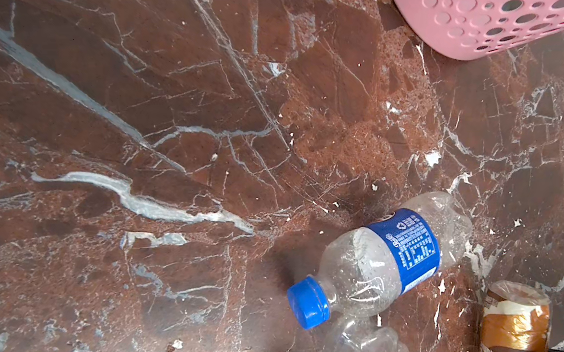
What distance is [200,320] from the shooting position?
0.735 ft

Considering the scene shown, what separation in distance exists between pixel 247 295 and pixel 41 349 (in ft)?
0.38

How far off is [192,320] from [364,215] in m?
0.15

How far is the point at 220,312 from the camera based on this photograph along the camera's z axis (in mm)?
229

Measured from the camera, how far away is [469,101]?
0.33 m

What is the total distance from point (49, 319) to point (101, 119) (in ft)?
0.36

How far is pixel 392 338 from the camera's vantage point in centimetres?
20.9

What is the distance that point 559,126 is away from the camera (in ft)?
1.29

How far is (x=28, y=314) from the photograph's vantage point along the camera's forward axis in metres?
0.20

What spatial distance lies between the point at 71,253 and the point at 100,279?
0.02 m

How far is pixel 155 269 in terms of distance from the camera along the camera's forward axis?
218 mm

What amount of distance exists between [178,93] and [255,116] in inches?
2.04

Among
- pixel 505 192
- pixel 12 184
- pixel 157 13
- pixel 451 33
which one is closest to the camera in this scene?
pixel 12 184

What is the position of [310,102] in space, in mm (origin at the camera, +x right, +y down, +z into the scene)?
(25, -54, 265)

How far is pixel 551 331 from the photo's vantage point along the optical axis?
0.36 meters

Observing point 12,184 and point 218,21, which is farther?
point 218,21

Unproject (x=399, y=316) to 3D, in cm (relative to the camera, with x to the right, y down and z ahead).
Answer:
(11.1, 12.4, 28.0)

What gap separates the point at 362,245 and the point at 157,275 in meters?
0.14

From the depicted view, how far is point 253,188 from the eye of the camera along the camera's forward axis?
24.4 centimetres

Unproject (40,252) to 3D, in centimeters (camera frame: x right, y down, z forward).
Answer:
(-13.2, 4.2, 20.1)

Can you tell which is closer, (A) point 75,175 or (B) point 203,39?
(A) point 75,175

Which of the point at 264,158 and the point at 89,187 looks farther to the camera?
the point at 264,158

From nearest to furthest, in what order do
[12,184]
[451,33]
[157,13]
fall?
1. [12,184]
2. [157,13]
3. [451,33]
